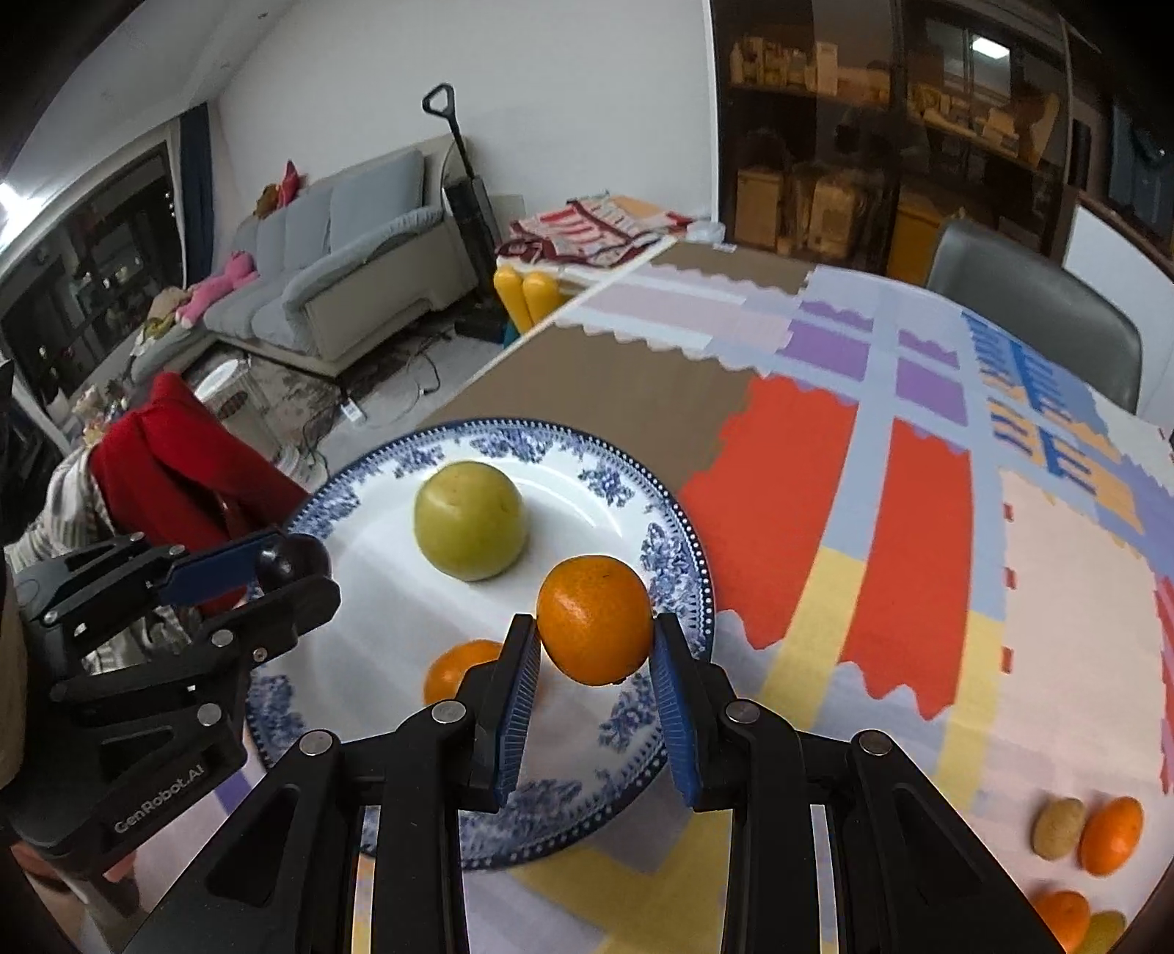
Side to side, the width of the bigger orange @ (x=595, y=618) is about 3 cm.
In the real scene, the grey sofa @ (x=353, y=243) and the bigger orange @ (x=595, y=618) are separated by 175 cm, point to point.
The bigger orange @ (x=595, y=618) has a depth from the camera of 10 cm.
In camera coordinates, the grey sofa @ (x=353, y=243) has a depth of 126 cm.
